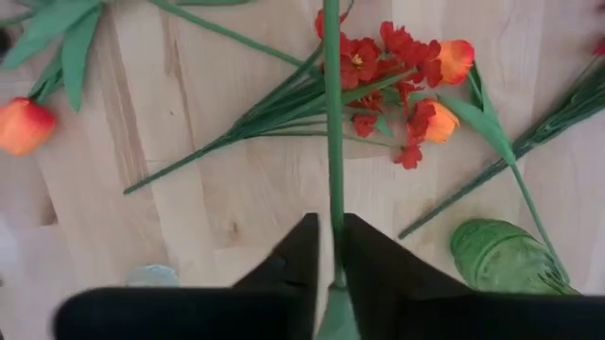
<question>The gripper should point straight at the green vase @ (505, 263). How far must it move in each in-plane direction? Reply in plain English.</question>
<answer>The end effector points straight at the green vase @ (505, 263) after shifting 6.4 inches right and 4.3 inches down.</answer>
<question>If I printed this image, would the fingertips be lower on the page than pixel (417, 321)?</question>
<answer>No.</answer>
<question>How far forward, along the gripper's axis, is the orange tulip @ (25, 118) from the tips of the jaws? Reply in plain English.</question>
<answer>Looking down the gripper's axis, the fingertips are behind the orange tulip @ (25, 118) by 5.6 inches.</answer>
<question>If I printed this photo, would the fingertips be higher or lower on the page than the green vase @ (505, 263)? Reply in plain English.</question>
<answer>In the photo, the fingertips appear higher than the green vase @ (505, 263).</answer>
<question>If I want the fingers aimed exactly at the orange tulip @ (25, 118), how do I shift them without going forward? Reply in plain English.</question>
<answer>The gripper is lined up with the orange tulip @ (25, 118) once it moves 9.1 inches left and 0.4 inches up.</answer>
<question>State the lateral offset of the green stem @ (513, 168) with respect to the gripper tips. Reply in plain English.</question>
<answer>The lateral move that lines the hand up with the green stem @ (513, 168) is 7.6 inches right.</answer>
